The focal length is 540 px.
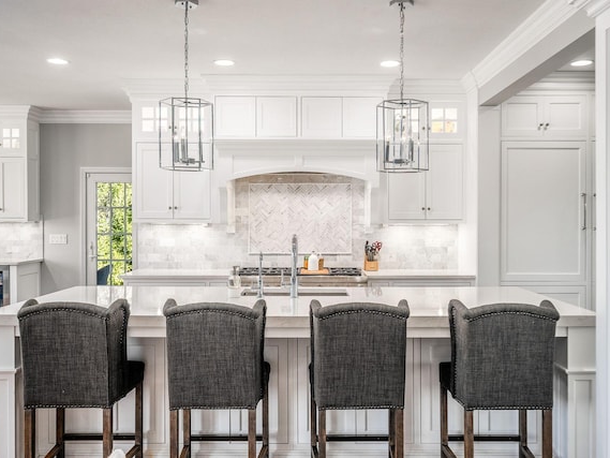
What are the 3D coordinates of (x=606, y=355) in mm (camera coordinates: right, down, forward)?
(1377, 579, 2480)

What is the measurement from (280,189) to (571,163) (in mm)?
2760

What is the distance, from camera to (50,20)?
11.4 feet

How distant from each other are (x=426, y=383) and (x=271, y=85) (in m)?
3.16

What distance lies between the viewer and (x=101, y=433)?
2841 mm

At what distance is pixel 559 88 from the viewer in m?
4.85

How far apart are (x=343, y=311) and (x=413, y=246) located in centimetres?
345

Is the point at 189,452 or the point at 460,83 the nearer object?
the point at 189,452

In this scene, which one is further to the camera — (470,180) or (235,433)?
(470,180)

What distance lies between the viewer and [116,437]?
2757 millimetres

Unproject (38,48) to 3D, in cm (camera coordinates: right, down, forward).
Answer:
(-203, -137, 404)

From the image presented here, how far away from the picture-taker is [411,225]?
5596 mm

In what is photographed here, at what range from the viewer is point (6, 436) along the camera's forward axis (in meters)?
2.65

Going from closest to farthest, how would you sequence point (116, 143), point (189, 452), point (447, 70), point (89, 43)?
point (189, 452)
point (89, 43)
point (447, 70)
point (116, 143)

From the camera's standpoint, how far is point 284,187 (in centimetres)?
560

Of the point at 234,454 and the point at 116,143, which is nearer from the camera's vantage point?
the point at 234,454

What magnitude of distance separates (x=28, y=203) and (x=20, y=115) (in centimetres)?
100

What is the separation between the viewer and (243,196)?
560cm

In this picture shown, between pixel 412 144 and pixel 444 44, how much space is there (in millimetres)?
1402

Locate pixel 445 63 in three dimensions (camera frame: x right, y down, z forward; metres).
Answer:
(1.18, -1.39, 4.55)

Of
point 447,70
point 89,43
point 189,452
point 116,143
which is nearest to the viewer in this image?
point 189,452

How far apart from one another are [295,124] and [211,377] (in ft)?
10.3

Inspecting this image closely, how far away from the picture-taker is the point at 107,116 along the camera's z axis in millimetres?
6308
